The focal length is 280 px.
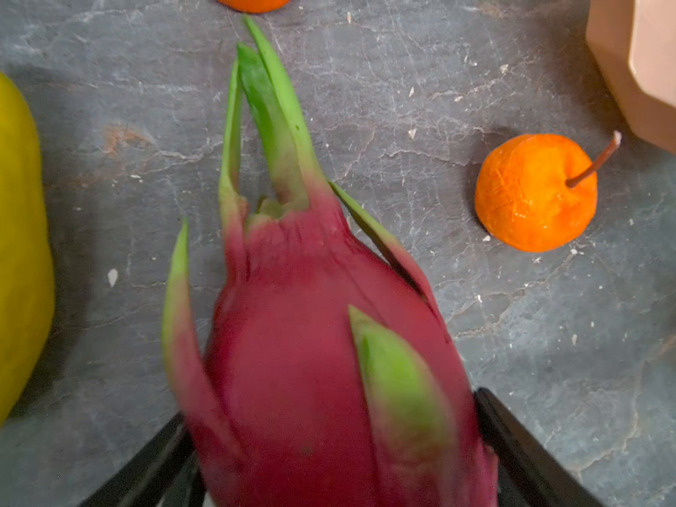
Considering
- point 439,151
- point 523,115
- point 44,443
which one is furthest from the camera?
point 523,115

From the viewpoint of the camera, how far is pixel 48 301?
10.3cm

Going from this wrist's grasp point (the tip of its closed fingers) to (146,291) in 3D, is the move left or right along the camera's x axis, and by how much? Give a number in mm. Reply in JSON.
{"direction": "left", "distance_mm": 84}

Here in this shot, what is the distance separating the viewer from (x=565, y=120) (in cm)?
20.2

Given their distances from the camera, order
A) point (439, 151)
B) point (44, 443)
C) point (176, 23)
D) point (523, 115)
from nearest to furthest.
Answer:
point (44, 443) < point (176, 23) < point (439, 151) < point (523, 115)

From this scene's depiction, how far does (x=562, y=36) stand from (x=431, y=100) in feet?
0.434

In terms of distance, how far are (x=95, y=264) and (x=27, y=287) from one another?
0.027m

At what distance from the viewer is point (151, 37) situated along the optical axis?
0.440 feet

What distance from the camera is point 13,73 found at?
0.119 m

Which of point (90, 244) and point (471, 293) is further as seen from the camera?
point (471, 293)

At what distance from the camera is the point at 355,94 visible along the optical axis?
16.0 cm

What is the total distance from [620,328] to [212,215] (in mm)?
275

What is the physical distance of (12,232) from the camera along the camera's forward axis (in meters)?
0.094

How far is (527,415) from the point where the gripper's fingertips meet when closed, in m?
0.146

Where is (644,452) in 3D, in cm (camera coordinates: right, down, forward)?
(20.9, 12.7, 19.6)

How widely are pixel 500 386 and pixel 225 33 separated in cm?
23.8

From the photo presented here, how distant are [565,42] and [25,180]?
326 millimetres

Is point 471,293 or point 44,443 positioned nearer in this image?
point 44,443

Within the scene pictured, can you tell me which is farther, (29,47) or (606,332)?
(606,332)

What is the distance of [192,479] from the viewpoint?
8.5 cm

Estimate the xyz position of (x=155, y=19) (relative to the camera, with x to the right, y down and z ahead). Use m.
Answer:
(-0.089, -0.106, 0.135)

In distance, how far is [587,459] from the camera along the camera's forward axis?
0.599 ft

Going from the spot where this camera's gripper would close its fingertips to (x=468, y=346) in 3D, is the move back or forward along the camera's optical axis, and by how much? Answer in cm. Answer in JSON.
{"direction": "forward", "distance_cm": 7.1}

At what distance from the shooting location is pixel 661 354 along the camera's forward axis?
0.686 ft

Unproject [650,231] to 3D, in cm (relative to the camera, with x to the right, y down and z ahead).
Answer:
(24.1, -1.6, 21.7)

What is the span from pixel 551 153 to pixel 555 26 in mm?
140

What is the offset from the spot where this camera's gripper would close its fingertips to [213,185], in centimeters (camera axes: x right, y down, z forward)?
(-6.0, -7.9, 4.1)
